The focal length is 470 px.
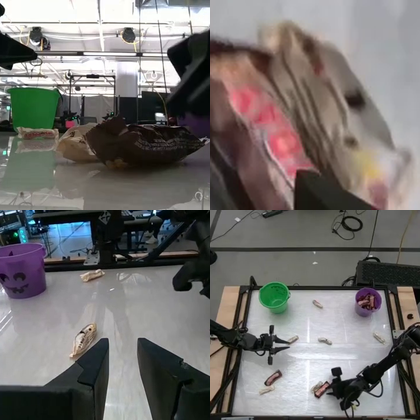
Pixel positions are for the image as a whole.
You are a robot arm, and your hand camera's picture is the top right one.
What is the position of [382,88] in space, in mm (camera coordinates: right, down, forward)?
(24, -6, 187)

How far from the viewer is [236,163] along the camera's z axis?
122 millimetres

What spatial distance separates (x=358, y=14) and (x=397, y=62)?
1.06 inches

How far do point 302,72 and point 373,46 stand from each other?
0.159 feet

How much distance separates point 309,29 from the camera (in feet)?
0.64

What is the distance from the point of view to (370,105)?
0.511 feet

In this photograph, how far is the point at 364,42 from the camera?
0.652ft

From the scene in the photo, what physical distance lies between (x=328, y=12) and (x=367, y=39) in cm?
2.0

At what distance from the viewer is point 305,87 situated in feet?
0.52

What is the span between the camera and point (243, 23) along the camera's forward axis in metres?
0.19

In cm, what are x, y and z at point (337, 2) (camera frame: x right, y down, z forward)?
(0.8, -4.4, 20.8)

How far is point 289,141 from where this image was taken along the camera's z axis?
0.13 m

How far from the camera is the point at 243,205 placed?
0.393ft

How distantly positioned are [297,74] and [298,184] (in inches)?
2.59
